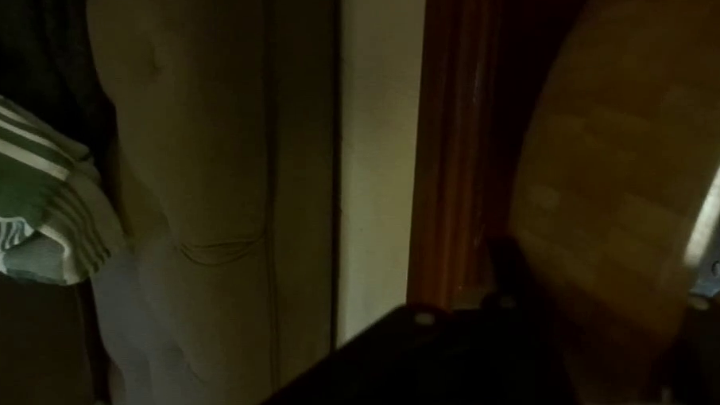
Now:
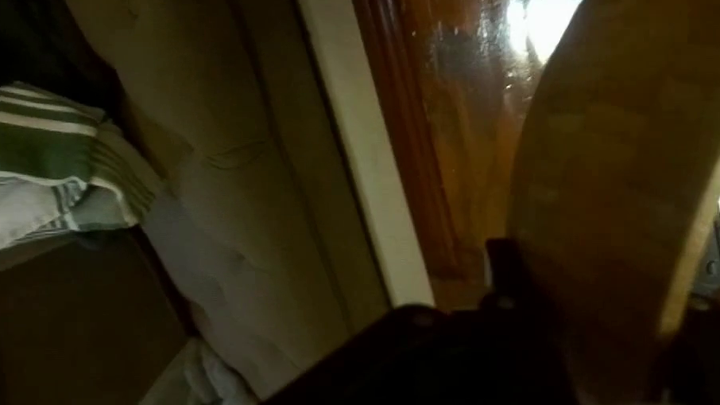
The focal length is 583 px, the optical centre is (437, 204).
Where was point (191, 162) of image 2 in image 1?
[163, 238]
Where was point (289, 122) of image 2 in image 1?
[287, 228]
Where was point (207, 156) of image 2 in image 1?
[182, 241]
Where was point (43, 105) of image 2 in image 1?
[18, 130]
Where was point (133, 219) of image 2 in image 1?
[74, 277]
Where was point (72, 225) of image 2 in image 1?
[0, 266]
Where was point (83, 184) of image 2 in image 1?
[29, 229]
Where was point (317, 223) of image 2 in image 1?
[280, 342]
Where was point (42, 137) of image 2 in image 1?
[3, 164]
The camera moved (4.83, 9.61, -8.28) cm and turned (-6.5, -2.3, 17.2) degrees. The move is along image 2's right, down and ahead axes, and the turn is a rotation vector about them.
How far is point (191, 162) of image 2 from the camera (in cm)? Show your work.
Match in image 1: (163, 238)
Lens distortion: small
With the camera's turn undone = (163, 238) rotated by (6.5, 2.3, -17.2) degrees = (205, 247)
Parallax in y = 247 - 162 = 85 px
Pixels from centre = 247 - 204 = 43 px
Depth = (focal length · move down - pixels from centre · move ahead) / parallax = (583 · 9.61 - 43 · (-8.28)) / 85 = (5602.63 - (-356.04)) / 85 = 5958.67 / 85 = 70.1 cm
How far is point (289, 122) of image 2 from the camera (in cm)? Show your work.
Match in image 1: (287, 228)
Lens distortion: small
With the camera's turn undone = (287, 228) rotated by (6.5, 2.3, -17.2) degrees = (316, 202)
Parallax in y = 202 - 122 = 80 px
Pixels from centre = 202 - 204 = -2 px
Depth = (focal length · move down - pixels from centre · move ahead) / parallax = (583 · 9.61 - (-2) · (-8.28)) / 80 = (5602.63 - 16.56) / 80 = 5586.07 / 80 = 69.8 cm
